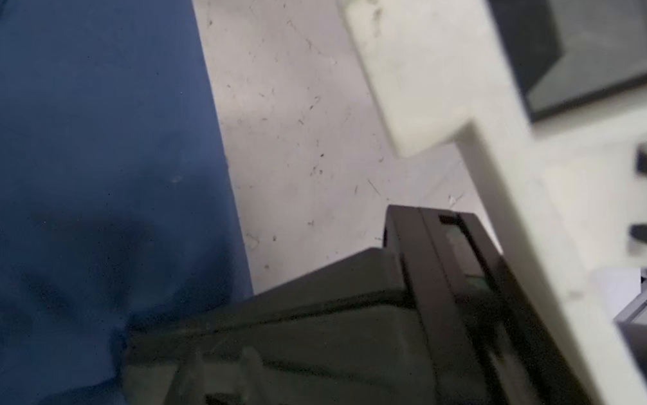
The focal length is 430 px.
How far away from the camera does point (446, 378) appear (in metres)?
0.10

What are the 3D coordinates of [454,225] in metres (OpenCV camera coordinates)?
(0.037, 0.005, 0.144)

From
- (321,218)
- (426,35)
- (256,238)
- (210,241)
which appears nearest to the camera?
(426,35)

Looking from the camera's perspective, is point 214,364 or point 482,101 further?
point 214,364

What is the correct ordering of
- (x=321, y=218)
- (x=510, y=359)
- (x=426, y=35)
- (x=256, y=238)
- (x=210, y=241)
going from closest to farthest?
(x=426, y=35) → (x=510, y=359) → (x=210, y=241) → (x=256, y=238) → (x=321, y=218)

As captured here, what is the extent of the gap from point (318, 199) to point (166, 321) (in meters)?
0.08

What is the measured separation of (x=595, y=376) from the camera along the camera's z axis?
0.09 m

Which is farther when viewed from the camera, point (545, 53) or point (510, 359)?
point (510, 359)

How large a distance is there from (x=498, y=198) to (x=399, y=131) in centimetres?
2.1

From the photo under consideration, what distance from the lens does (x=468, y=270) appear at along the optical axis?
0.13 meters

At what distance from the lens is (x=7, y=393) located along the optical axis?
0.10m

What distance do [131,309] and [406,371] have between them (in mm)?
74

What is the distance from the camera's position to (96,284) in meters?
0.11

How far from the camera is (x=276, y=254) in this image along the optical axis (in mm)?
175

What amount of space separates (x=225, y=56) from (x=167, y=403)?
0.345 ft

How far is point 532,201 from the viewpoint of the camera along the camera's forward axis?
0.256ft

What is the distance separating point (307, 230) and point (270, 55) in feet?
0.23

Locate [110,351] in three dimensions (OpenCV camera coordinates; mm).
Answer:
(-61, 40, 122)

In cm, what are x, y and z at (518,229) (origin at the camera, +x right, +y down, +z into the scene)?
(3.1, 0.3, 8.2)

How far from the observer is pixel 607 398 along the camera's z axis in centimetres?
8.7

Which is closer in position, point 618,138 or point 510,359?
point 618,138

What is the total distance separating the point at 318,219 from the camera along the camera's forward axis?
0.19 metres

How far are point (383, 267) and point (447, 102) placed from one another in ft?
0.19
